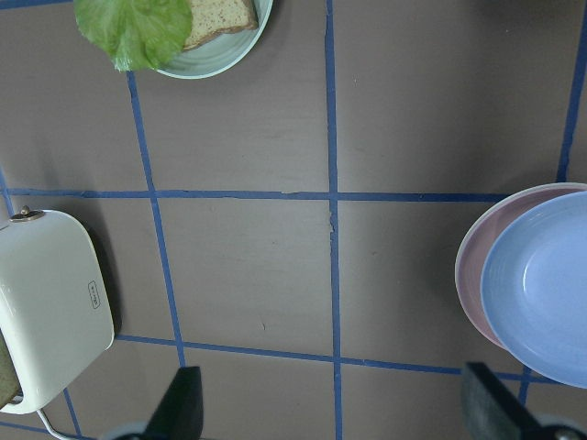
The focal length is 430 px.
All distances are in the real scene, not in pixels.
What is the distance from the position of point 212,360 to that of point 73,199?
307mm

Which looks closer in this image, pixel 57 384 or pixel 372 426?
pixel 57 384

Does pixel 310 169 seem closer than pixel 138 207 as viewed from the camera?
Yes

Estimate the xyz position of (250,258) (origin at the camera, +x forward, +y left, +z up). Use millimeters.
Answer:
(563, 60, -49)

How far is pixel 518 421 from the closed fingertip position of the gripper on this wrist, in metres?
0.07

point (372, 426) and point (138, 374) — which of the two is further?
point (138, 374)

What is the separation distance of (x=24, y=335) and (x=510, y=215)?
55.4 centimetres

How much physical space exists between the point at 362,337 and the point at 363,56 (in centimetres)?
35.2

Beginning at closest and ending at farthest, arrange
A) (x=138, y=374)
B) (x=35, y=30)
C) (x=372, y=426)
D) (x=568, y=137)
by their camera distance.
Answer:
(x=568, y=137) < (x=35, y=30) < (x=372, y=426) < (x=138, y=374)

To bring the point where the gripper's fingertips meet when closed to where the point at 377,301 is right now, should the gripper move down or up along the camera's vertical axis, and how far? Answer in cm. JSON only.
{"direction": "down", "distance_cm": 4.4}

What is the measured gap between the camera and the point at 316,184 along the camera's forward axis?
1.661 ft

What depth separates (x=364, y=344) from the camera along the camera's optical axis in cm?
57.2

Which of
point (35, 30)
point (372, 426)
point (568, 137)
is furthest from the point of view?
point (372, 426)

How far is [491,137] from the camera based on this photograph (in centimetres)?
44.4

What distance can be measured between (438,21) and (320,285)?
33.0 cm

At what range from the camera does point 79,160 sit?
56.8 cm

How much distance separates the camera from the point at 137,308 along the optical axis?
0.64 meters

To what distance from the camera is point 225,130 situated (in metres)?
0.51

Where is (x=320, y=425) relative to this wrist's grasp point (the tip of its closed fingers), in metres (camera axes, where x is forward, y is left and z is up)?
(0.481, -0.025, -0.251)

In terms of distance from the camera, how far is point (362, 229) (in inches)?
20.22

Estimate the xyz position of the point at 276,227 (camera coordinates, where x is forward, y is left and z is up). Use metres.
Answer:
(0.538, 0.025, -0.008)

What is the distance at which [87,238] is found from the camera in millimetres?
586

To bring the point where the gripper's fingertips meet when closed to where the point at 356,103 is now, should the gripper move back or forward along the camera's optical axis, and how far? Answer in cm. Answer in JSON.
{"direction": "forward", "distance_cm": 30.2}

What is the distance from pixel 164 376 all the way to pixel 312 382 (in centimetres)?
24.2

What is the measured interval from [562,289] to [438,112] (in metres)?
0.25

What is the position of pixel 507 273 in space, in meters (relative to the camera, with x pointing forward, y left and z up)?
(0.485, -0.241, -0.059)

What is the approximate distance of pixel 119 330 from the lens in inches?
26.16
